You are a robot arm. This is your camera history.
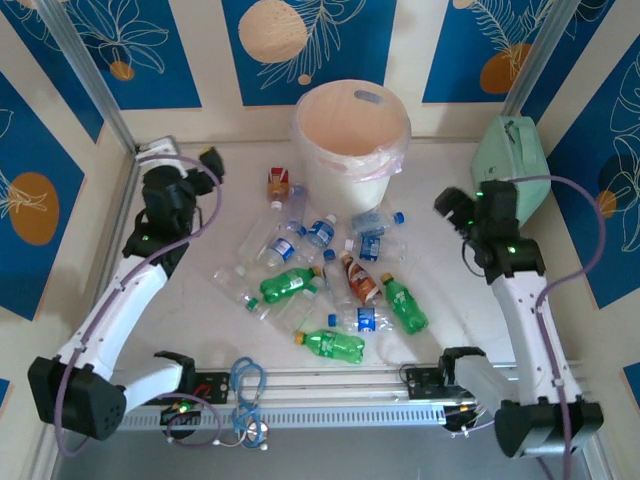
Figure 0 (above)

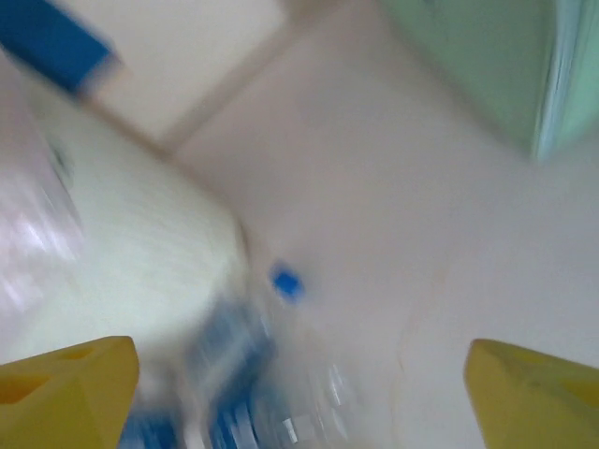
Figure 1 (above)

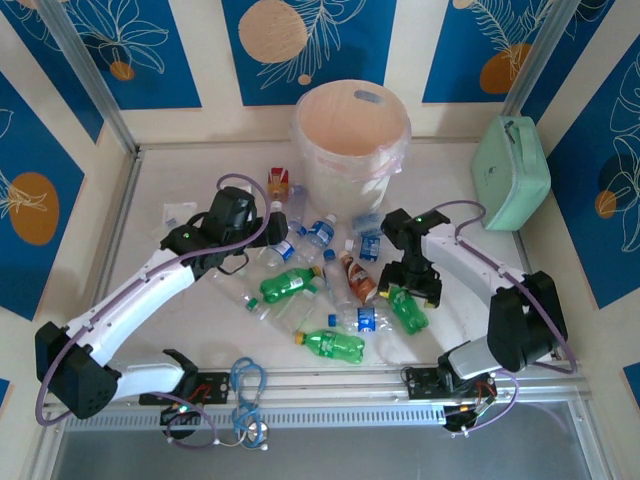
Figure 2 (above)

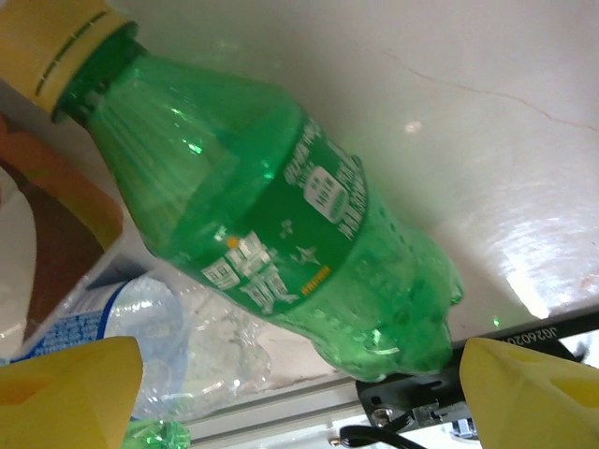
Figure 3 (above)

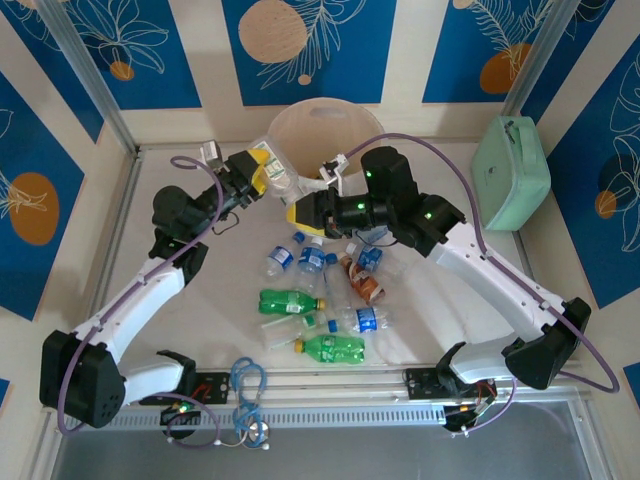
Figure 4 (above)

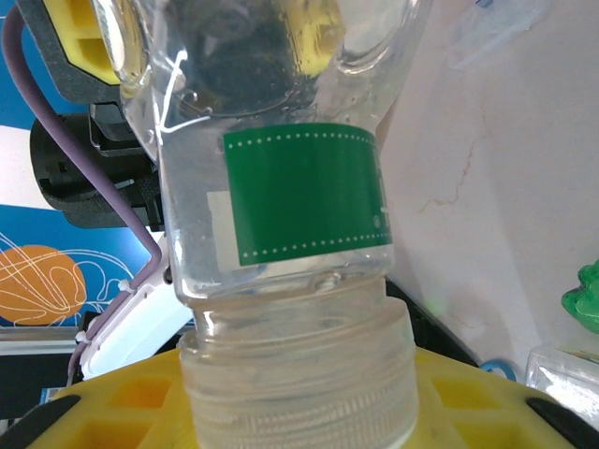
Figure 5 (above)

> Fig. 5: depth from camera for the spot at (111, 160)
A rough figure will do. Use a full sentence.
The depth of the spot at (111, 160) is 199 mm.
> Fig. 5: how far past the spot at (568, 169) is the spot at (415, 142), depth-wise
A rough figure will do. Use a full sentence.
The range offset of the spot at (415, 142) beyond the spot at (568, 169) is 216 mm.
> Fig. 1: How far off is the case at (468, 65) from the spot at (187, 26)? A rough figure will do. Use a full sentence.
Measured point to point, the spot at (187, 26) and the case at (468, 65) are 361 mm apart.
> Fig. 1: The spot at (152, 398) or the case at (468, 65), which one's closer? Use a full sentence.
The nearer to the camera, of the case at (468, 65) and the spot at (152, 398), is the case at (468, 65).
